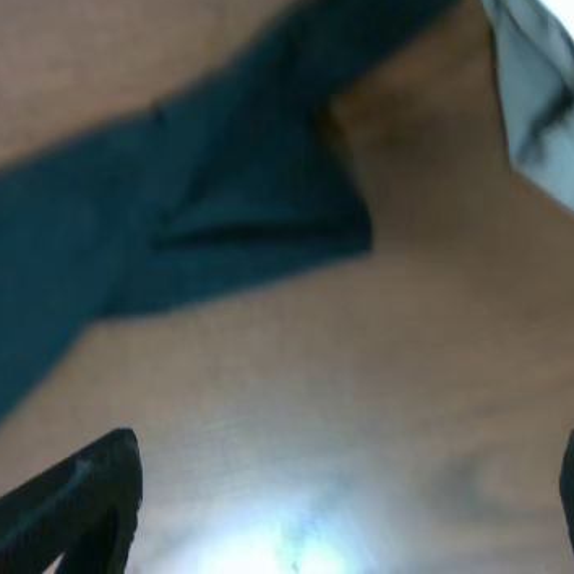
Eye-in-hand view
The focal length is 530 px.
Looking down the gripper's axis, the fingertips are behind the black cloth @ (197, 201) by 214 mm.
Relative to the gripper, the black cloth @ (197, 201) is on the left.
